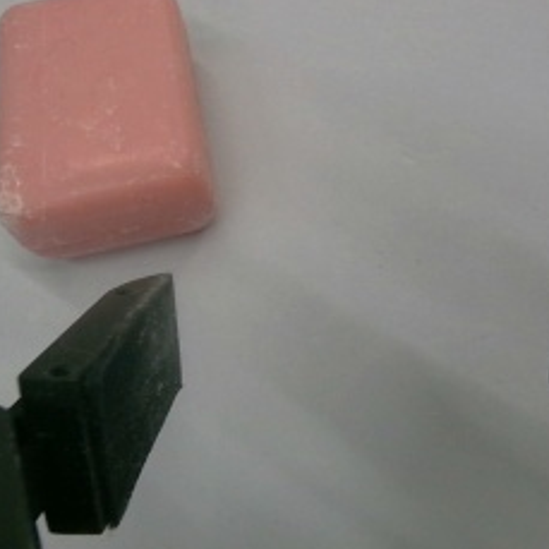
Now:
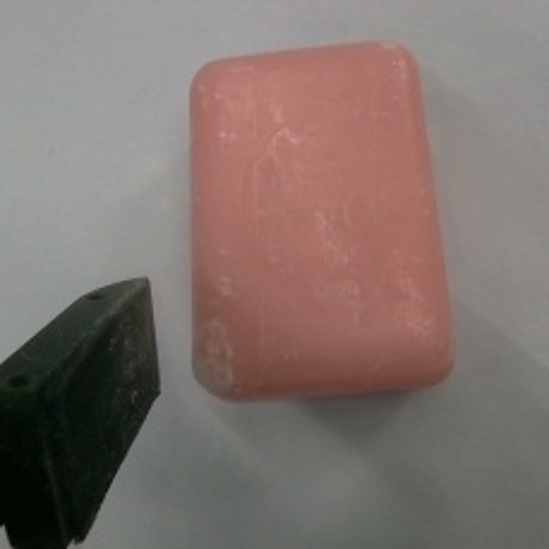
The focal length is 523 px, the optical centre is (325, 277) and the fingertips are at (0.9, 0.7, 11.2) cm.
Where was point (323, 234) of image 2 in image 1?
[94, 97]
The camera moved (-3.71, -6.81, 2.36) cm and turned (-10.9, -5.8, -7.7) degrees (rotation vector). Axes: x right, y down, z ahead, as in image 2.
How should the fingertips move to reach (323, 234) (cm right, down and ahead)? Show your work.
In image 1: (94, 97)
Lens distortion: small
Without the rotation = (94, 97) rotated by (10.9, 5.8, 7.7) degrees = (171, -42)
Parallax in y = -42 - 234 = -276 px
Pixels from centre = -42 - 277 = -319 px
Depth = (focal length * move down - pixels from centre * move ahead) / parallax = (523 * (-6.81) - (-319) * 2.36) / (-276) = (-3561.63 - (-752.84)) / (-276) = -2808.79 / (-276) = 10.2 cm
Right of the camera = (x - centre x) * depth / focal length = (323 - 325) * 10.2 / 523 = 0.0 cm
Down from the camera = (y - centre y) * depth / focal length = (234 - 277) * 10.2 / 523 = -0.8 cm
From the fingertips = (right, down, depth) - fingertips = (0.0, -0.8, 10.2) - (0.9, 0.7, 11.2) = (-0.9, -1.5, -1.0) cm
Would the fingertips close on that exact spot? maybe
